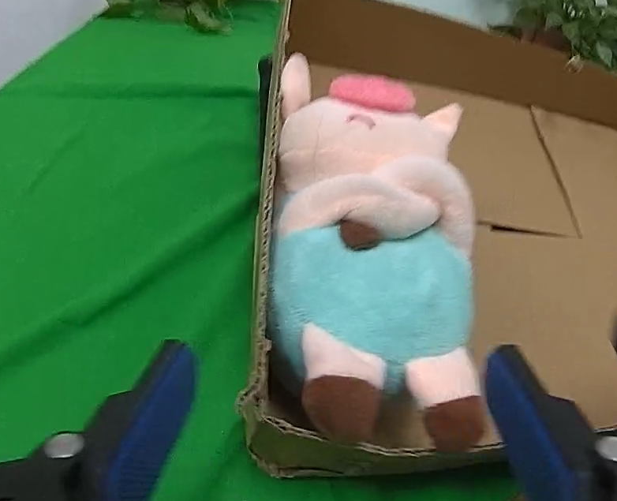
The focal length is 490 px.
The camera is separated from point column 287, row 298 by 18 centimetres.
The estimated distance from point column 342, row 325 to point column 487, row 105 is 35 centimetres.
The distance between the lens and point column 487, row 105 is 44 centimetres.
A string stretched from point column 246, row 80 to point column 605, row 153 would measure 44 centimetres.
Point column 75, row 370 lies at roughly 24 centimetres from the camera.
